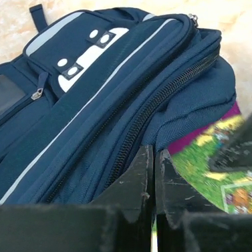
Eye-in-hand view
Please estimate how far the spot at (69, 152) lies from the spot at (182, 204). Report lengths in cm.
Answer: 18.8
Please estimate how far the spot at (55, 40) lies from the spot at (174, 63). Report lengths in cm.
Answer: 24.3
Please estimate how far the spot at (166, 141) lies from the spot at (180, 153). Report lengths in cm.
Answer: 3.1
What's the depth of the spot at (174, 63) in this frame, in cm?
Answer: 26.2
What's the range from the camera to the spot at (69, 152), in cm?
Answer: 25.3
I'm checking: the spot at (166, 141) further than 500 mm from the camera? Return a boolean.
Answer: false
